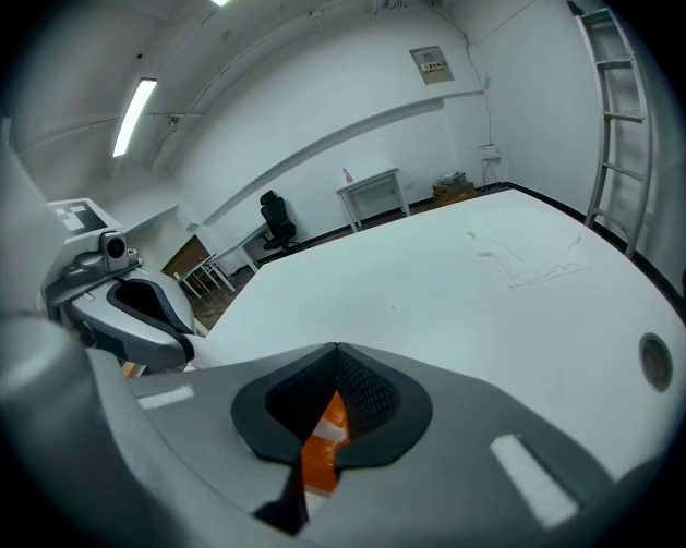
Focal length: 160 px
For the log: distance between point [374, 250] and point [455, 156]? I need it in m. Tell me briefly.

The direct distance between point [374, 250] and point [455, 156] works out to 2.422 m.

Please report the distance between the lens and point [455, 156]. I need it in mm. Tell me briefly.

The camera sees point [455, 156] at a depth of 1616 mm.

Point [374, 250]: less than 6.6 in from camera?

no

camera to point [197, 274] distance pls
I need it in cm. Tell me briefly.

Measured from the camera, point [197, 274] is 319.2 cm away.

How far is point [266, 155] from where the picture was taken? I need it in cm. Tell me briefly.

Seen from the camera, point [266, 155] lies at a depth of 185.1 cm.

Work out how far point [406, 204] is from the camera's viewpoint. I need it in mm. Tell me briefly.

From the viewpoint of this photo, point [406, 204] is 1707 mm away.

